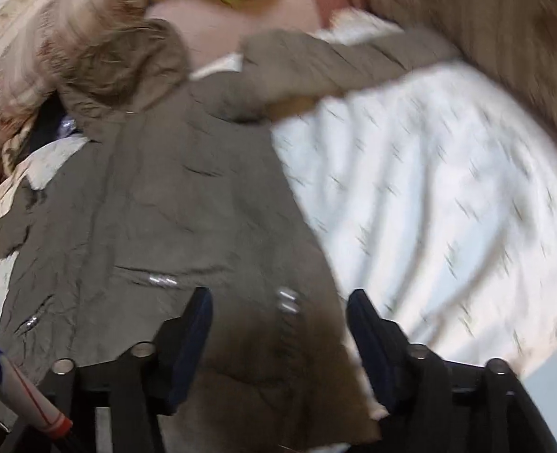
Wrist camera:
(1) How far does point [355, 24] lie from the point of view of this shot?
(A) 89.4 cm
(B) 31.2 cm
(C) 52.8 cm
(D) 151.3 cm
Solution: (C)
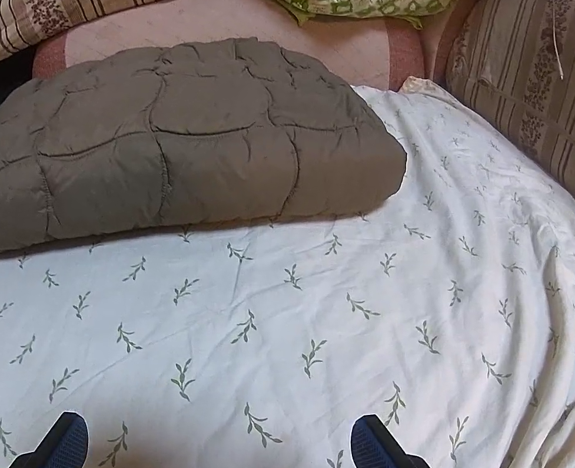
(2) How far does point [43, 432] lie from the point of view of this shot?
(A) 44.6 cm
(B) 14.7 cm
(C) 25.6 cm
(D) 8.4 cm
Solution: (B)
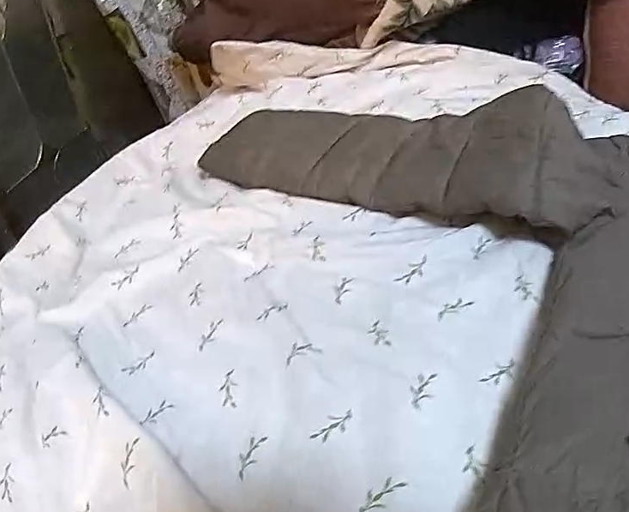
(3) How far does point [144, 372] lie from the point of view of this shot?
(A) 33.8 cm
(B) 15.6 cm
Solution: (A)
